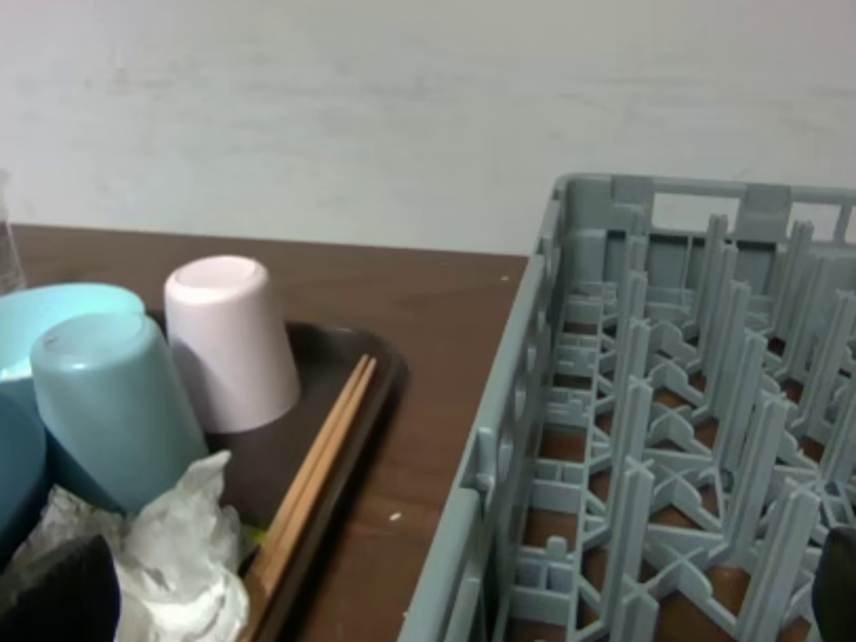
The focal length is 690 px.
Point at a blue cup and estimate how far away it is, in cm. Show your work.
Position in the image: (118, 415)
Edge pixels: (53, 435), (180, 384)
Apparent size = √((180 − 53)² + (435 − 384)²) = 137 px
True size ≈ 6.0 cm
Distance from the camera = focal length × true size ÷ apparent size = 690 × 6.0 ÷ 137 = 30.2 cm
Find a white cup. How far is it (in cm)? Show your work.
Position in the image: (226, 321)
Edge pixels: (206, 260), (254, 428)
Apparent size = √((254 − 206)² + (428 − 260)²) = 175 px
True size ≈ 9.8 cm
Distance from the camera = focal length × true size ÷ apparent size = 690 × 9.8 ÷ 175 = 38.6 cm
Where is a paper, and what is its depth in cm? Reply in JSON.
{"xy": [177, 546], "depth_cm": 27.4}
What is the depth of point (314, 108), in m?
0.59
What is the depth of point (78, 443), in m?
0.31
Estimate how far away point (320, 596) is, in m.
0.30
